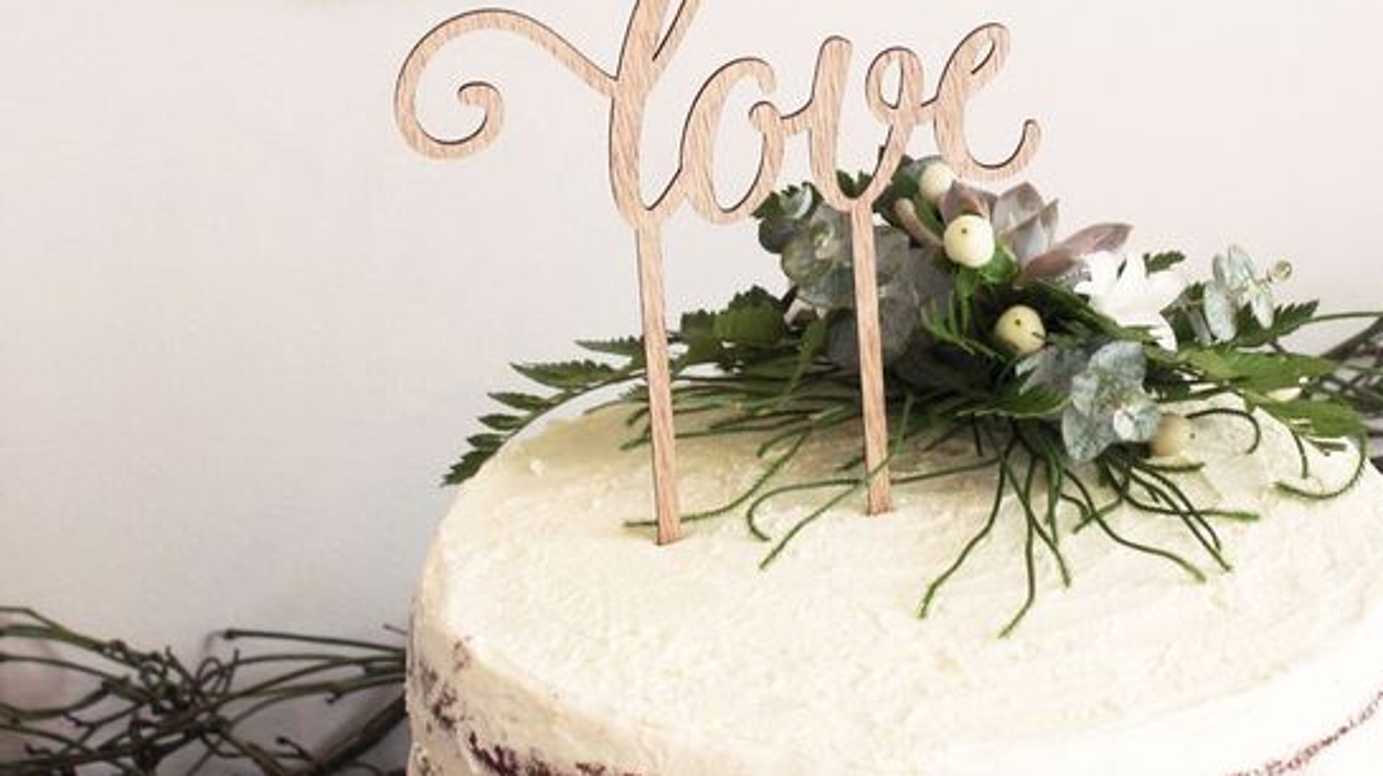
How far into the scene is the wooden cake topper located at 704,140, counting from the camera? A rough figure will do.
88 centimetres
